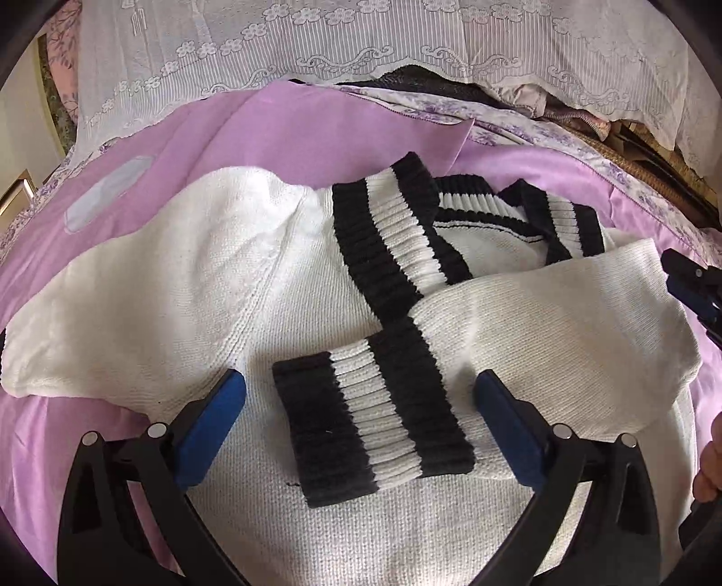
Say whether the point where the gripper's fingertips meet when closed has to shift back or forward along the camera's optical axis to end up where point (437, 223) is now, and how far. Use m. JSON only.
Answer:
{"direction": "forward", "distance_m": 0.042}

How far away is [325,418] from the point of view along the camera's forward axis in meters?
0.09

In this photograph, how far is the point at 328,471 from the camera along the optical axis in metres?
0.08

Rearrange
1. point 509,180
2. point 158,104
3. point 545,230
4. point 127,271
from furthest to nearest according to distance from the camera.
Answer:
point 158,104
point 509,180
point 545,230
point 127,271

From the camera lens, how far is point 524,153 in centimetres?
22.1

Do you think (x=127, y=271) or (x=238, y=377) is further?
(x=127, y=271)

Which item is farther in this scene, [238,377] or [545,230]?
[545,230]

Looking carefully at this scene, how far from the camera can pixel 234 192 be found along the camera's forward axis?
5.77 inches

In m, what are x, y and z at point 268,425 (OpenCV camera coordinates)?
(-0.034, 0.049, 0.093)

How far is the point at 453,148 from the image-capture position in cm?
22.9

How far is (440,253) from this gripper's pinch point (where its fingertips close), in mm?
74

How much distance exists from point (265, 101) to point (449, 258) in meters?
0.30

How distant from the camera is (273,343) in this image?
113 mm

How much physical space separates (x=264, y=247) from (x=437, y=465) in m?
0.13

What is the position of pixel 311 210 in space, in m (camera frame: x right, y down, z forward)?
(-0.030, -0.054, 0.169)

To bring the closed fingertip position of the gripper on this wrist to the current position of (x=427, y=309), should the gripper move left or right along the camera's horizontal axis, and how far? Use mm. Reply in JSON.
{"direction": "right", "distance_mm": 29}

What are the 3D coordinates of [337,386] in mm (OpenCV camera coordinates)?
(-8, 33, 97)

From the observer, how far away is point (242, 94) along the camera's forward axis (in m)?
0.34

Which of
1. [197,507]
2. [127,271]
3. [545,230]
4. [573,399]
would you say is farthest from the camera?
[545,230]

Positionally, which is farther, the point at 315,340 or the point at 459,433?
the point at 315,340

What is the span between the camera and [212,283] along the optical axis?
0.12 meters

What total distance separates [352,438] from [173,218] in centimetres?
15.9

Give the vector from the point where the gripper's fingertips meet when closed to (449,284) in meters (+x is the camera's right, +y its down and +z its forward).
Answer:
(0.045, -0.040, 0.003)

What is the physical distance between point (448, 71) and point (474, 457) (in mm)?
536

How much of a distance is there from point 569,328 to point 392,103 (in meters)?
0.36

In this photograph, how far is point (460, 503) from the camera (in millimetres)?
78

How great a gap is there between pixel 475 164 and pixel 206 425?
27.5 cm
